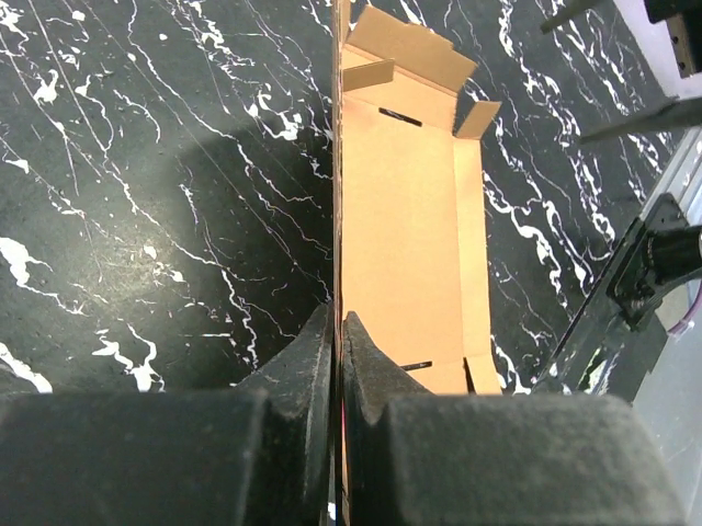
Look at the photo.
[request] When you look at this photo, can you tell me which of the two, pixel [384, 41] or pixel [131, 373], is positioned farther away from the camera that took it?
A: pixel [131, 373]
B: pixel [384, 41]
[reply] B
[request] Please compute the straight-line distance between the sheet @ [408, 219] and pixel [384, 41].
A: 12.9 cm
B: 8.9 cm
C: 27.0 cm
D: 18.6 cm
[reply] A
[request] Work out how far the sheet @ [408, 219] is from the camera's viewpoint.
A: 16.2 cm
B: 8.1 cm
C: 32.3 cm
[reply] C
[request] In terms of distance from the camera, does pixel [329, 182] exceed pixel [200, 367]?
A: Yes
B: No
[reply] A
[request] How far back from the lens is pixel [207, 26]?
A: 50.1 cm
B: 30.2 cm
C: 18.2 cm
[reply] B
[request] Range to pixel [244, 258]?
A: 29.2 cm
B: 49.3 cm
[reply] A
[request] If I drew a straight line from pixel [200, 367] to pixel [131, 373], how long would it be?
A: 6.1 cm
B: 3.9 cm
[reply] B
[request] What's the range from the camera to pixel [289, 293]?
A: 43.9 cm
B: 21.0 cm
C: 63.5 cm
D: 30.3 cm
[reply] D
